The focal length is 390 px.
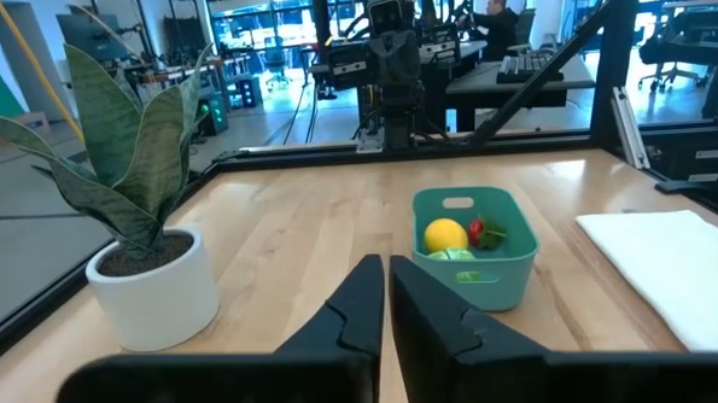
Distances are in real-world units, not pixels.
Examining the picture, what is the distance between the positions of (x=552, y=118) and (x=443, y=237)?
2.221ft

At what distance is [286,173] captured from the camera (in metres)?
0.740

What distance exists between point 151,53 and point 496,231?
5.000m

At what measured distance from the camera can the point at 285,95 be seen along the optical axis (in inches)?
181.48

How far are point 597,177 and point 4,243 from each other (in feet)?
11.116

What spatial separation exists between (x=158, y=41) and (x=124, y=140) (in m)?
5.025

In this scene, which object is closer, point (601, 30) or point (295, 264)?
point (295, 264)

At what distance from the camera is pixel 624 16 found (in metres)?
0.623

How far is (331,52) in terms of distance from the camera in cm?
55.4

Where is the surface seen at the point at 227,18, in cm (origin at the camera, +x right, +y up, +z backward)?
(-151.4, 209.8, -447.2)

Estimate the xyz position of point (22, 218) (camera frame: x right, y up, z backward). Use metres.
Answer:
(-2.608, -0.136, -2.943)

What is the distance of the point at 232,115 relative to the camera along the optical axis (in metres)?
4.880

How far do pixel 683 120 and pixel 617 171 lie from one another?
28.6cm

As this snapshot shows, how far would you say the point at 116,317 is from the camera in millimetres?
322

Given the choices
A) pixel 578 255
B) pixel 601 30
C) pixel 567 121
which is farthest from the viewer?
pixel 567 121

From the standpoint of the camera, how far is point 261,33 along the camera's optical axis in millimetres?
4452

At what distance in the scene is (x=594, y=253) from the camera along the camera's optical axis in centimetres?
40.6

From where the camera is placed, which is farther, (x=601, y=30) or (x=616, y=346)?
(x=601, y=30)

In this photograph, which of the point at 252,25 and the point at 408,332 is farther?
the point at 252,25

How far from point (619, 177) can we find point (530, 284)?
321 mm

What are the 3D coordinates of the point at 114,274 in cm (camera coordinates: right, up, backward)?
(-21.5, -6.4, -33.5)

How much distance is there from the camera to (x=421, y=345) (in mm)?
74

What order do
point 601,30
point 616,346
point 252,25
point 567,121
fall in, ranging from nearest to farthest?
1. point 616,346
2. point 601,30
3. point 567,121
4. point 252,25
